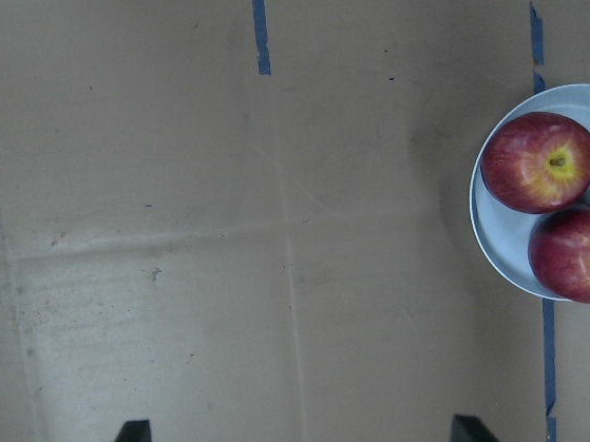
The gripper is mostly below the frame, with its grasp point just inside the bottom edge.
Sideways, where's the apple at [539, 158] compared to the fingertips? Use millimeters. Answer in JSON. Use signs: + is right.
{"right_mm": 192}

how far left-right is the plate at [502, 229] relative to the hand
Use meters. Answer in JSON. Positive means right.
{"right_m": 0.197}

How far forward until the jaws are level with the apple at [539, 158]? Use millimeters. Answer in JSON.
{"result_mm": 209}

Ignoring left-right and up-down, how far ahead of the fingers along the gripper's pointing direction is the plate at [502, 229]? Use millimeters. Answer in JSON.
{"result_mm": 270}

